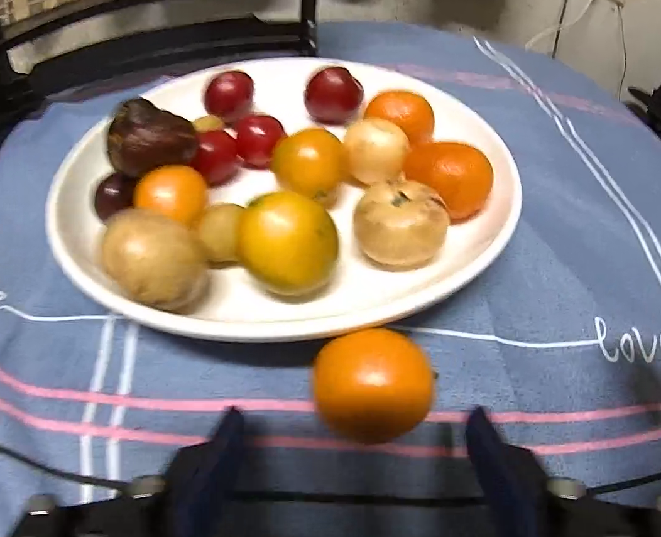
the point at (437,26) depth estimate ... 0.84 m
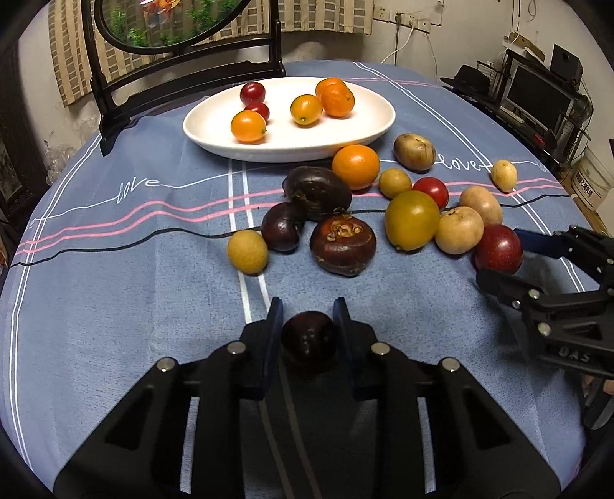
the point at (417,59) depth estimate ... 0.85 m
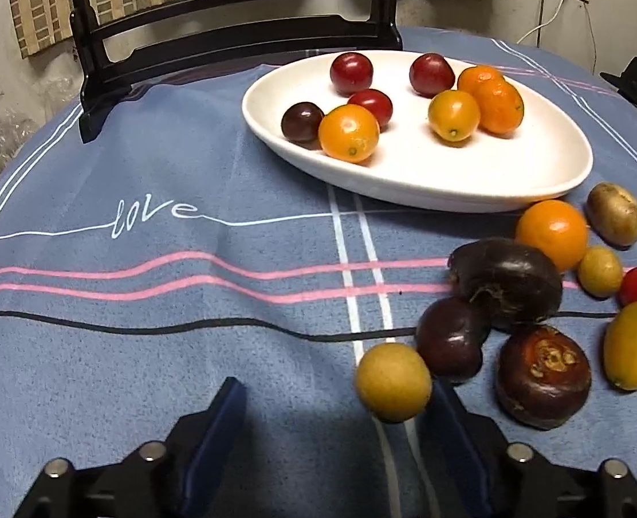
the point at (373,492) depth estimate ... 0.10 m
